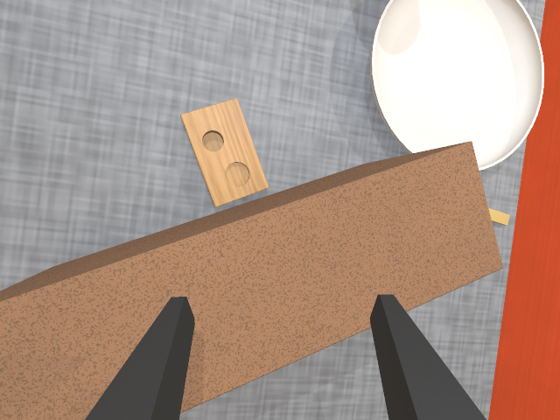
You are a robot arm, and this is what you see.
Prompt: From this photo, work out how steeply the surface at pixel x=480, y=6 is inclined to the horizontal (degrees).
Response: 22

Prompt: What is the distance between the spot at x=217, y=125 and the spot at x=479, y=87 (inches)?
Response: 9.6

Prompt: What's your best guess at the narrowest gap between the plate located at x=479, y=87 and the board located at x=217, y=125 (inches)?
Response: 4.1

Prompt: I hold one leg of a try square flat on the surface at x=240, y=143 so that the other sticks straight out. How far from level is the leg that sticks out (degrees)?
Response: 90

